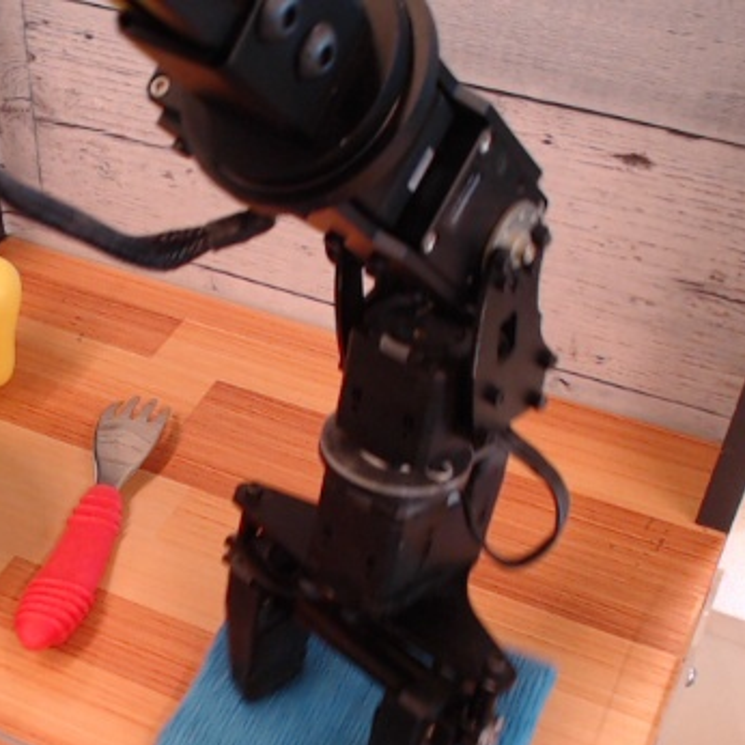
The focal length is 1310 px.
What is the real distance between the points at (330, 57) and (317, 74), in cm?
0.4
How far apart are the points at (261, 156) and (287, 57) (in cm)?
2.7
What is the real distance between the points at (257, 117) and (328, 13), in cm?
2.2
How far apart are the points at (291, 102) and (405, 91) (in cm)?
2.4
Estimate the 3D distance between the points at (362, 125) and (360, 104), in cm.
0.4
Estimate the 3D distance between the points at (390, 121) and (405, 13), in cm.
1.8
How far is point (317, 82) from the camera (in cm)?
21.8
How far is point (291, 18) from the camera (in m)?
0.205
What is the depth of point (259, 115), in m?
0.221
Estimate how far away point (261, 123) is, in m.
0.229
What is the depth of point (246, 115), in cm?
22.9
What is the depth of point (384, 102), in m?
0.223
